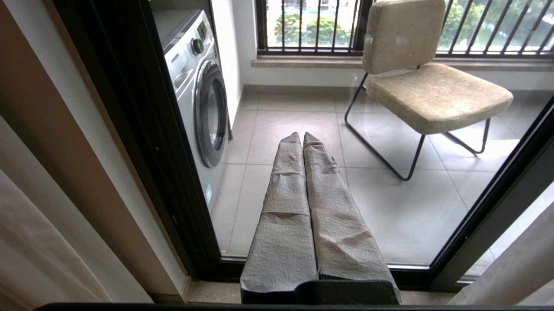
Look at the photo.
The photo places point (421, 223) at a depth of 1.36 m.
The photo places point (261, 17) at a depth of 1.96 m.
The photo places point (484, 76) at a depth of 2.00 m.
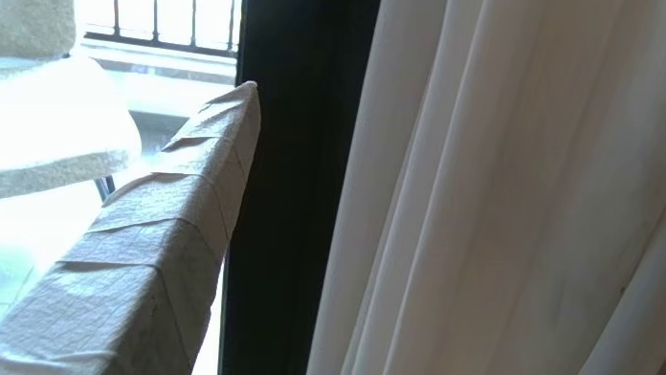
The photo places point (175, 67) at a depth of 2.15 m.
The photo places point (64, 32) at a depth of 1.80 m.
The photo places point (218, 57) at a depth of 2.17 m.
